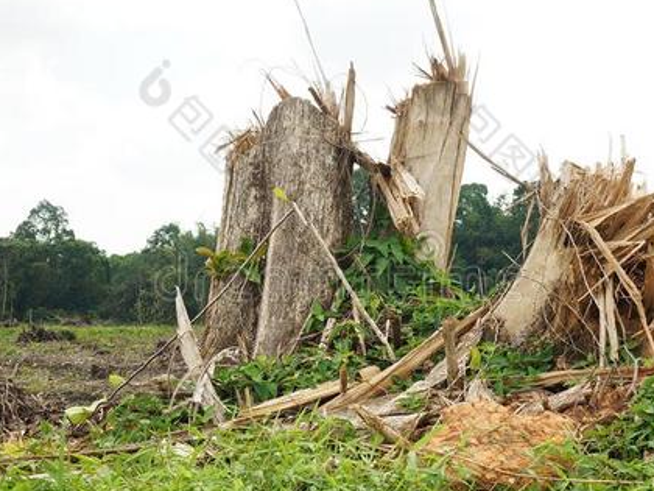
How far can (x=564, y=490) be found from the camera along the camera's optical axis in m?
3.52

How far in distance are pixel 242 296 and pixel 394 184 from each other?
4.09 feet

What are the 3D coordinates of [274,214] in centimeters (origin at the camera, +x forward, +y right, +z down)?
(666, -34, -20)

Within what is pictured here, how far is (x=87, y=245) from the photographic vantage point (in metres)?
40.1

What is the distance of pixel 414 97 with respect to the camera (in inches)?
274

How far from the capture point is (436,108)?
6916mm

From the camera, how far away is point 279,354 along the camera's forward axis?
20.3 feet

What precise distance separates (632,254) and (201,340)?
9.62 ft

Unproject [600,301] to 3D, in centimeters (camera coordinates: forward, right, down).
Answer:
(518, 141, 29)

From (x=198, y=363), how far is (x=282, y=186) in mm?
1353

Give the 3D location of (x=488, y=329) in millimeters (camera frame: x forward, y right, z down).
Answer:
(5450, 873, 455)

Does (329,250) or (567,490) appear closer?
(567,490)

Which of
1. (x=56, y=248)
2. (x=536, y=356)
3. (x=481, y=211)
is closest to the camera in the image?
(x=536, y=356)

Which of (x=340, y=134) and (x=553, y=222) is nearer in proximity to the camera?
(x=553, y=222)

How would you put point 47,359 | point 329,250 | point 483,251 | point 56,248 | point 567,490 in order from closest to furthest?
point 567,490
point 329,250
point 47,359
point 483,251
point 56,248

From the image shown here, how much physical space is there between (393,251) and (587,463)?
286 centimetres

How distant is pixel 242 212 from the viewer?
690 cm

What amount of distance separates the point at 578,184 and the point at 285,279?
1978mm

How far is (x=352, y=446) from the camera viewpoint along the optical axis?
3907 mm

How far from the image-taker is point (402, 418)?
4.55 meters

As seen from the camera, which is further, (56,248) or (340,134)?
(56,248)

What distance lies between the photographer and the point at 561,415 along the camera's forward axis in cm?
449

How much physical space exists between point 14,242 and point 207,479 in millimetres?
36467
